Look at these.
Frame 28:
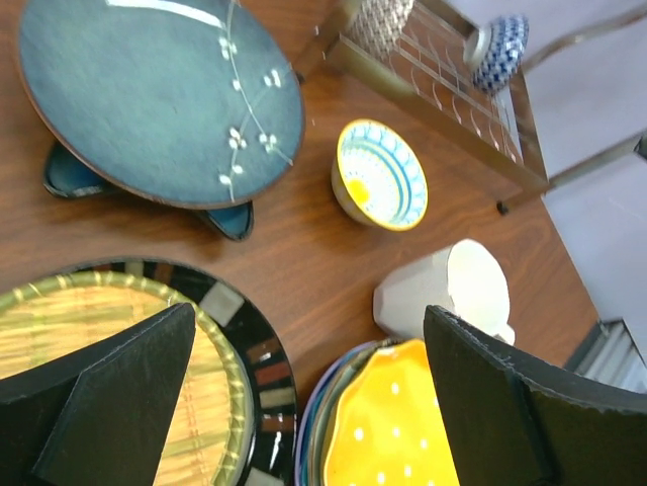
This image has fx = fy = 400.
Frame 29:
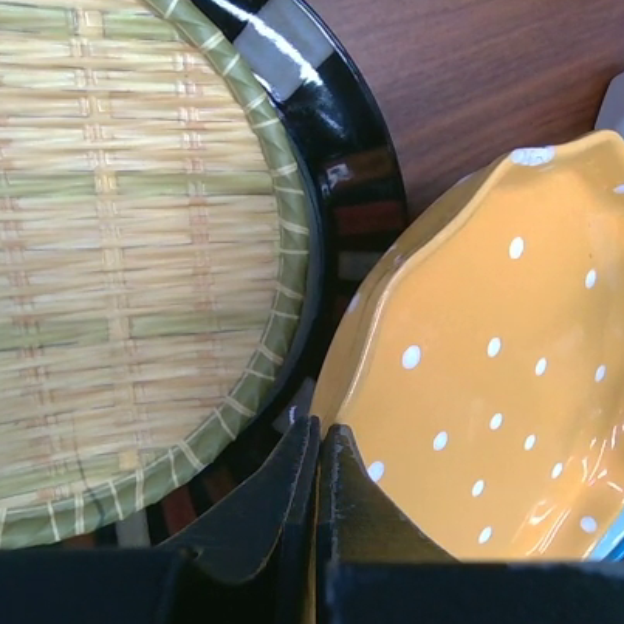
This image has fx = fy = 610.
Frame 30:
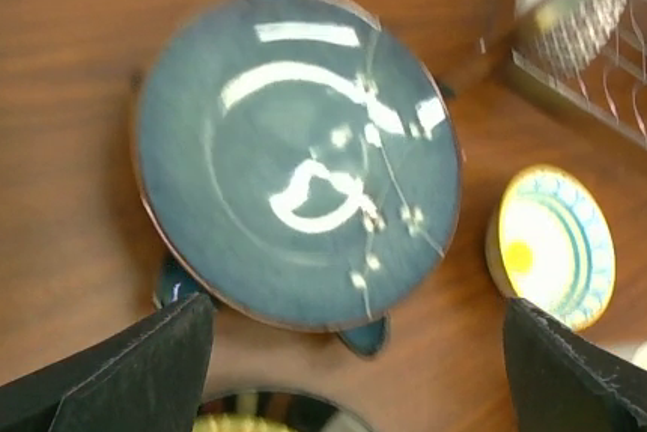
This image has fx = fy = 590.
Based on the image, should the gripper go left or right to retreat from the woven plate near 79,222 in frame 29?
right
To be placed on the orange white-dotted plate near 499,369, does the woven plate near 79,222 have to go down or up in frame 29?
down
